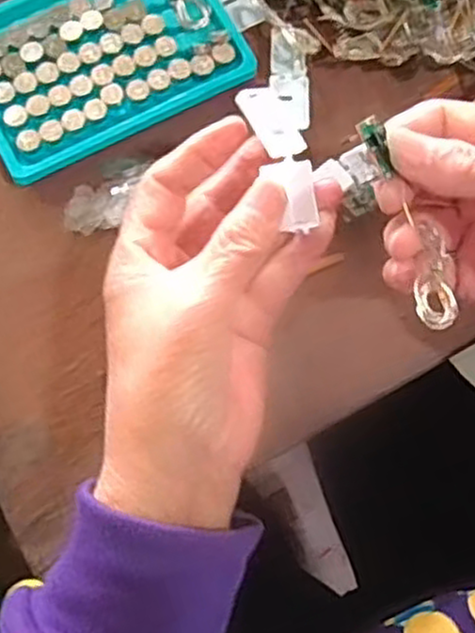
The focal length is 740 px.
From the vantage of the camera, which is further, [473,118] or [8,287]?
[8,287]

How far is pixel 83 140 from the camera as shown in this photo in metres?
0.368

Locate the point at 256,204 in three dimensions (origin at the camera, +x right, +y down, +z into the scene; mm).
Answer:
(7, -41, 270)

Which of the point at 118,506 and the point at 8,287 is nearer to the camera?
the point at 118,506

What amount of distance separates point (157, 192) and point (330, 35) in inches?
5.95

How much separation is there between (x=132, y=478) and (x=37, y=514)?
0.312ft

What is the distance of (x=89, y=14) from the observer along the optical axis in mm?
381

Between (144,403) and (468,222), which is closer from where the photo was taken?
(144,403)

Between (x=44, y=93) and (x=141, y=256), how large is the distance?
5.25 inches

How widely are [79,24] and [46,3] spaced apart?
0.081ft

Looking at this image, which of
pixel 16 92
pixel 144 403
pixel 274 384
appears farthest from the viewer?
pixel 16 92

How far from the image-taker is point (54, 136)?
363 mm

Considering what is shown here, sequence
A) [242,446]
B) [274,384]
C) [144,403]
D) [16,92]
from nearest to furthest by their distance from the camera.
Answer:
1. [144,403]
2. [242,446]
3. [274,384]
4. [16,92]

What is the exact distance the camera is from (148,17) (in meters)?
0.379

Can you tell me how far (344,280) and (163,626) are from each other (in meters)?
0.171

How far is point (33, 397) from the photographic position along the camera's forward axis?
0.342 meters

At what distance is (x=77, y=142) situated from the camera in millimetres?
367

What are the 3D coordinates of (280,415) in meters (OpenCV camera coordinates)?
(0.019, 0.044, 0.332)

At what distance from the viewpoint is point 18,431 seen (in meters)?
0.337

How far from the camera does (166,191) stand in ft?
0.957

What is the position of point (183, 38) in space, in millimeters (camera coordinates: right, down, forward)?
(-27, -140, 376)

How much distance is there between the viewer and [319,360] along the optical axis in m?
0.340

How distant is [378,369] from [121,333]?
12.7 cm
